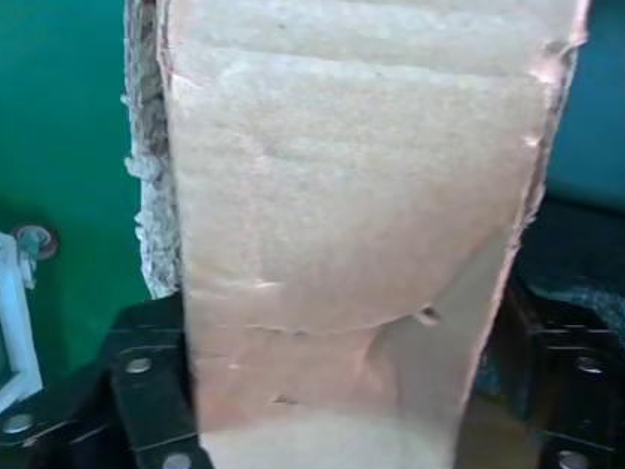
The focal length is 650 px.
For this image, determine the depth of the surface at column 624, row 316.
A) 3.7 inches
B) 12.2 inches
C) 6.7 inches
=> B
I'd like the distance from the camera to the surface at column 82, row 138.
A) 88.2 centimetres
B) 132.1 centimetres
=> B
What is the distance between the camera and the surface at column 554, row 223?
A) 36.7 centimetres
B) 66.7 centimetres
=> A
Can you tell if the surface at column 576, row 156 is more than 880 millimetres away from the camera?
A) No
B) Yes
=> A
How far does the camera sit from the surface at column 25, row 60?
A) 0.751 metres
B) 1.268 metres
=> B
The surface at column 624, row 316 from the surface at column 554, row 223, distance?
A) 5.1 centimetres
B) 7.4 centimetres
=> B
